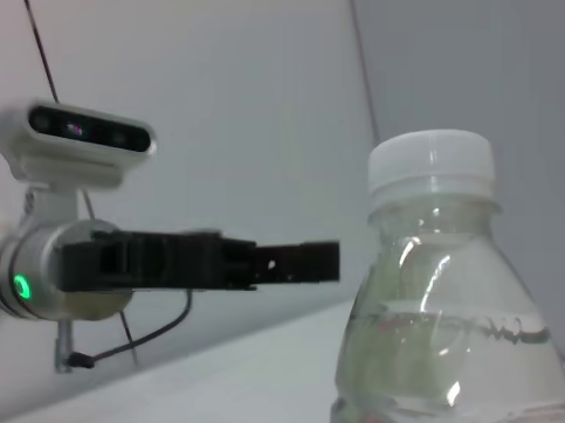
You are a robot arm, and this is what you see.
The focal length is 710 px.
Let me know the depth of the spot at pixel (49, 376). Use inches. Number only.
31.4
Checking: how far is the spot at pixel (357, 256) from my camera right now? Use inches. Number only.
35.2
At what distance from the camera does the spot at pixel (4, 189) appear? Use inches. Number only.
29.4
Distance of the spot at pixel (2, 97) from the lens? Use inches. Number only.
29.0
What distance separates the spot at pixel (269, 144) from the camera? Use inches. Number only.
32.8
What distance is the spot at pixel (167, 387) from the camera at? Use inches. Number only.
30.1
